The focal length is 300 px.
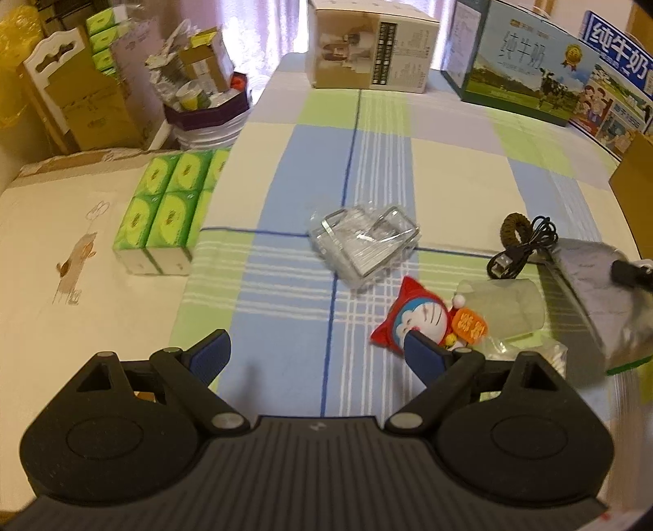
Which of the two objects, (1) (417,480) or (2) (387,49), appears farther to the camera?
(2) (387,49)

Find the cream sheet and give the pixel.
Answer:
(53, 228)

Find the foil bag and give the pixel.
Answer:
(591, 294)

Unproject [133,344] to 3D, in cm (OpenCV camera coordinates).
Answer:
(-33.7, 15.3, 46.7)

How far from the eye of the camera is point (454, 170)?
322 mm

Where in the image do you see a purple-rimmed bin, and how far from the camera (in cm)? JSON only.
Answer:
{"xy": [206, 112], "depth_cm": 79.4}

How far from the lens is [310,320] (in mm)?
225

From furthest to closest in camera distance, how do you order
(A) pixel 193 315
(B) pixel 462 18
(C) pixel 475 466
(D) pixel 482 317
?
(B) pixel 462 18 > (A) pixel 193 315 > (D) pixel 482 317 > (C) pixel 475 466

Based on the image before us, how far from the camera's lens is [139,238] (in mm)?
479

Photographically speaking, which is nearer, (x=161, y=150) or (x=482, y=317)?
(x=482, y=317)

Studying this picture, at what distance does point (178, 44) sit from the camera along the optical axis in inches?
27.31

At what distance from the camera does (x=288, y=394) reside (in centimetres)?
19.3

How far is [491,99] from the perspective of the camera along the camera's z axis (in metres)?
0.408

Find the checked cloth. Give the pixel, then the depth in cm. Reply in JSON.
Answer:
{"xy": [285, 171], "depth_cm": 31.0}

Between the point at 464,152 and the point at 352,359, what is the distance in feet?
0.975

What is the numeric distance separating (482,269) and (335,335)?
150 mm

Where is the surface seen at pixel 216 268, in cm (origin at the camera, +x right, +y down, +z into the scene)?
(-8.6, 0.7, 24.7)

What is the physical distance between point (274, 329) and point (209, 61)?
2.768 ft

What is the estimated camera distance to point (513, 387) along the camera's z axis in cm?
6.5

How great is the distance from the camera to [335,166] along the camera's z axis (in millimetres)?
317

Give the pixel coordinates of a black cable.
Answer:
(522,249)

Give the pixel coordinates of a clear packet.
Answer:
[506, 302]

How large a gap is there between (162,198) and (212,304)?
40.5 centimetres
